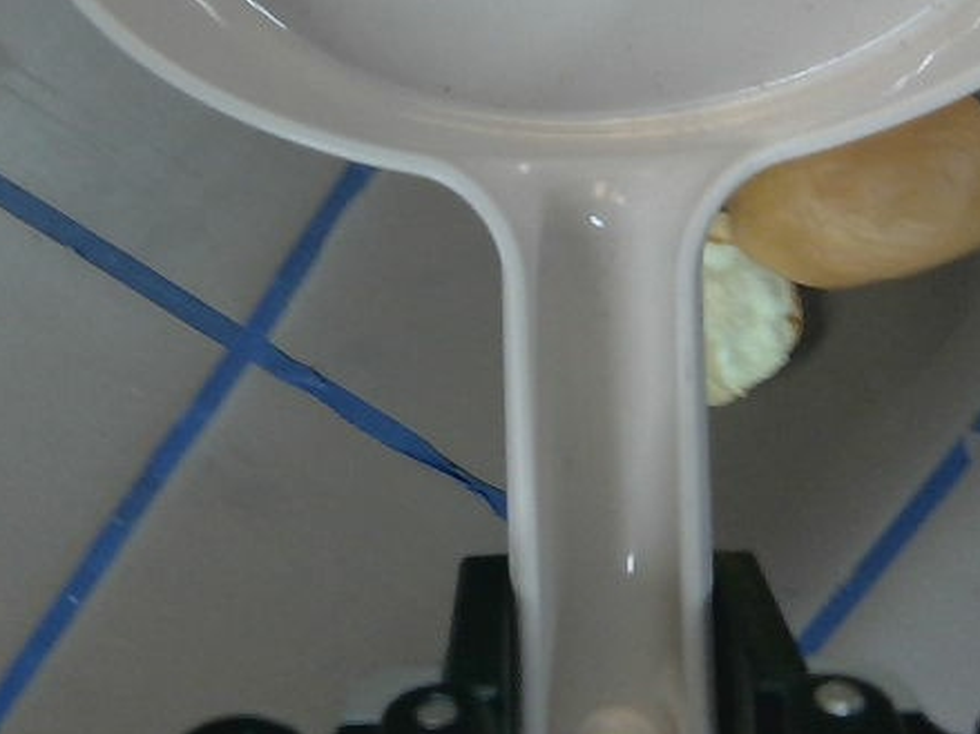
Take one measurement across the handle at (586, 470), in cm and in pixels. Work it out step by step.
Physical size ~ 3.0 cm
Endpoints: (509, 471), (706, 470)
Size in pixels = sqrt((706 - 509)**2 + (471 - 470)**2) = 197 px
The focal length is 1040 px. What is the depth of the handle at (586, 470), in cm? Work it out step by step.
Distance = focal length * physical size / size in pixels = 1040 * 3.0 / 197 = 15.8 cm
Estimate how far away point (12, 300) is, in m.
0.371
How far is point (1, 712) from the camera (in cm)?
40.0
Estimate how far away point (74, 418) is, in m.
0.378
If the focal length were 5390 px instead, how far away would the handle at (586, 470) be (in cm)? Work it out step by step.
Distance = focal length * physical size / size in pixels = 5390 * 3.0 / 197 = 82.1 cm
